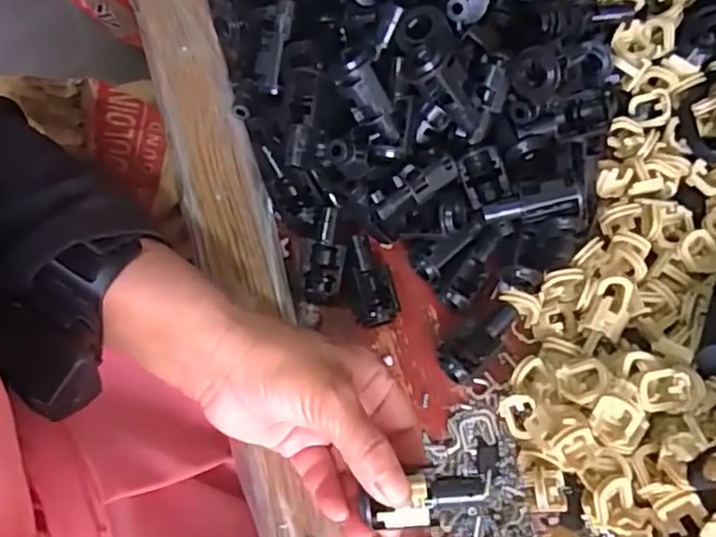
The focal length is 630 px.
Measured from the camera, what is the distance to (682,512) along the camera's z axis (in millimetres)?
322

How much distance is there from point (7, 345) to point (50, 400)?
0.033 meters

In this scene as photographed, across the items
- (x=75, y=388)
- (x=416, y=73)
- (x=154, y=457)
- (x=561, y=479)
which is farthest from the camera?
(x=154, y=457)

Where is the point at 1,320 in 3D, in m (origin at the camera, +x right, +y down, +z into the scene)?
(-0.160, 0.023, 0.279)

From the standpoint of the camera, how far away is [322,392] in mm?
263

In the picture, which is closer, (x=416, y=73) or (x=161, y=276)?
(x=161, y=276)

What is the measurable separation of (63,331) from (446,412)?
0.682ft

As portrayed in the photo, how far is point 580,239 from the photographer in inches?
14.69

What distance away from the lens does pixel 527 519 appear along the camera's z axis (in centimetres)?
34.4

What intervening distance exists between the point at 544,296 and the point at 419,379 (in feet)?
0.294

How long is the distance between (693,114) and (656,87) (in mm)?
28

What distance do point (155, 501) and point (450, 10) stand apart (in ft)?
1.051

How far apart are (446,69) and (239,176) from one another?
145mm

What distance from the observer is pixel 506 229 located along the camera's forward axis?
363mm

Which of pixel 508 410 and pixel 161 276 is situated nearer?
pixel 161 276

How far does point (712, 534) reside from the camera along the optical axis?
310 mm

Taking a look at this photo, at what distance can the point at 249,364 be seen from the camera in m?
0.269

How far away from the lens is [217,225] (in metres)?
0.369

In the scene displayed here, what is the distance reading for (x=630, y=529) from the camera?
317 millimetres

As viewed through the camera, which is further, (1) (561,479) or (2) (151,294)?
(1) (561,479)

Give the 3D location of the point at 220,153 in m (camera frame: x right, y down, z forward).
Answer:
(-0.085, -0.072, 0.387)

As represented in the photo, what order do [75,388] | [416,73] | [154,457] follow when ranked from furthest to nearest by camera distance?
[154,457]
[416,73]
[75,388]

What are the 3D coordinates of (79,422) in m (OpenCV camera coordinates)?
(-0.143, 0.079, 0.322)
